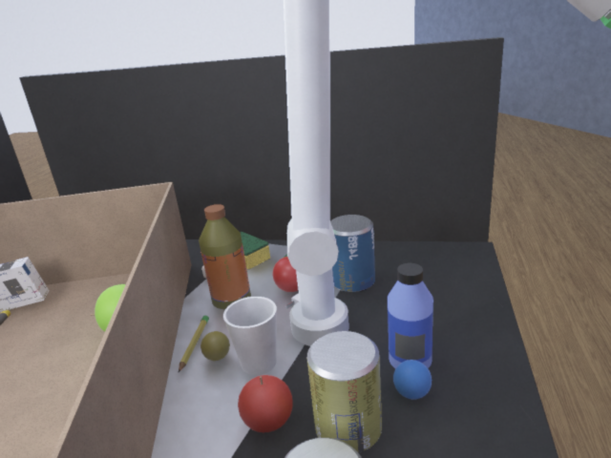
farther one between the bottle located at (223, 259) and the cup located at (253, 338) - the bottle
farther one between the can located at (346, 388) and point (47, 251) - point (47, 251)
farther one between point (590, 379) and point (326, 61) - point (590, 379)
